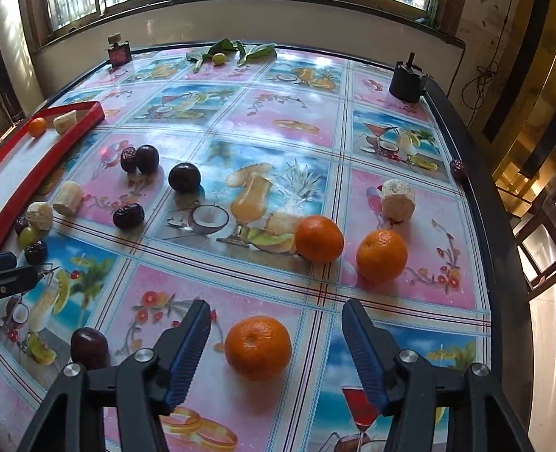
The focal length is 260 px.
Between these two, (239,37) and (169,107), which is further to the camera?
(239,37)

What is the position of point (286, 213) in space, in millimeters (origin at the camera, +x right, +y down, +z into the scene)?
(7, -10, 208)

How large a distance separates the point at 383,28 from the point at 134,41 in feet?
4.196

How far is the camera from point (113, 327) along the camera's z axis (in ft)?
0.470

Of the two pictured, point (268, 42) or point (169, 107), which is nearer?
point (169, 107)

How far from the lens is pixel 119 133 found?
0.893 ft

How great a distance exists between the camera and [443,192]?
238mm

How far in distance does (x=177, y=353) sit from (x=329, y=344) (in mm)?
103

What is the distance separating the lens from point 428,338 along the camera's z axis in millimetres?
148

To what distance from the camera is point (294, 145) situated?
0.260 meters

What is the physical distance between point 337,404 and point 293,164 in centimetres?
20.2

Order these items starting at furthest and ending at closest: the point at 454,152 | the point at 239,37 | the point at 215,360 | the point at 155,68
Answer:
1. the point at 239,37
2. the point at 155,68
3. the point at 454,152
4. the point at 215,360

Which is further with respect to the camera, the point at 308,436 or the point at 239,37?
the point at 239,37

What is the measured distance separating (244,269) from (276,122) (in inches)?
7.35

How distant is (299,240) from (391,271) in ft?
0.211

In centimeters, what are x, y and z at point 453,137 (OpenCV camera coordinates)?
(25.2, -13.1, 29.9)

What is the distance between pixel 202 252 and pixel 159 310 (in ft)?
0.173

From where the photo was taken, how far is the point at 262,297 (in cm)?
16.5

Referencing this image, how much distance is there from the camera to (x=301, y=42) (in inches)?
39.13

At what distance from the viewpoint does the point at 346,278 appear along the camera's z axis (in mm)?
175

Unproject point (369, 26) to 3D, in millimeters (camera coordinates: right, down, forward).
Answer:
(405, -891, 856)

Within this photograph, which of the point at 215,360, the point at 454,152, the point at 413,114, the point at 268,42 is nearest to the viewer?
the point at 215,360

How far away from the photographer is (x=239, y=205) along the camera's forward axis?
21.0 centimetres
